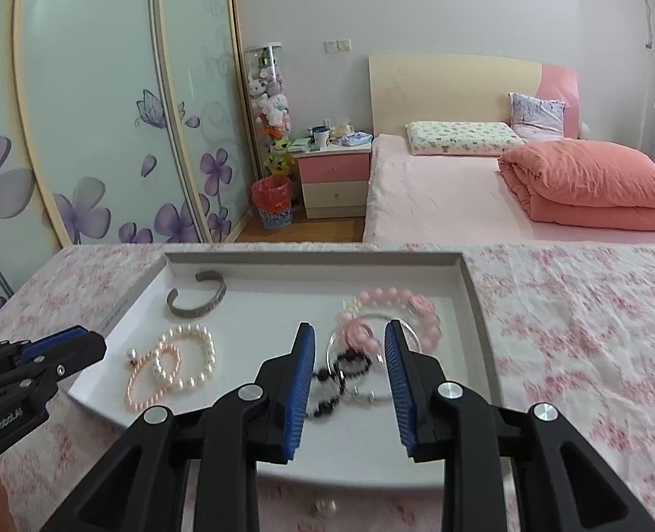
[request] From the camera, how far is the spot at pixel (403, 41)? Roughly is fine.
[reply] 164 centimetres
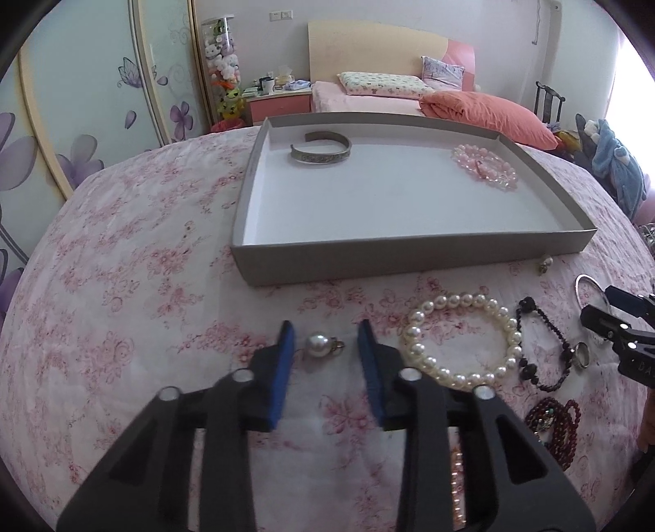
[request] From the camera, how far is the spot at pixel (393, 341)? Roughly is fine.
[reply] 13 centimetres
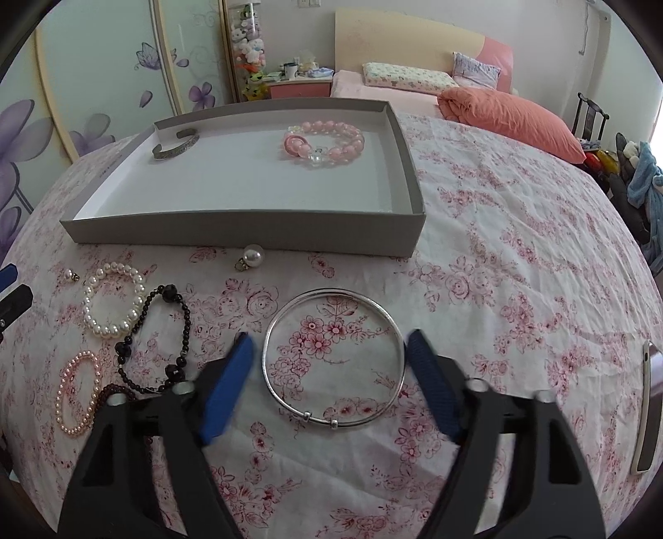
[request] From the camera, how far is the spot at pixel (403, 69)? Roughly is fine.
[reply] 136 centimetres
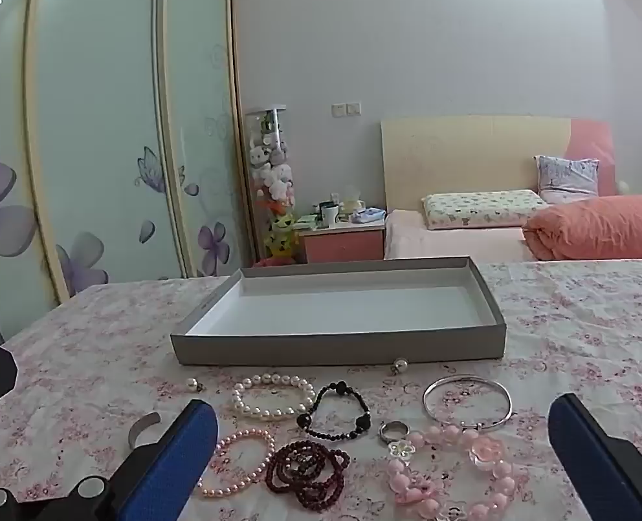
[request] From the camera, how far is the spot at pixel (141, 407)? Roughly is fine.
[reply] 33 centimetres
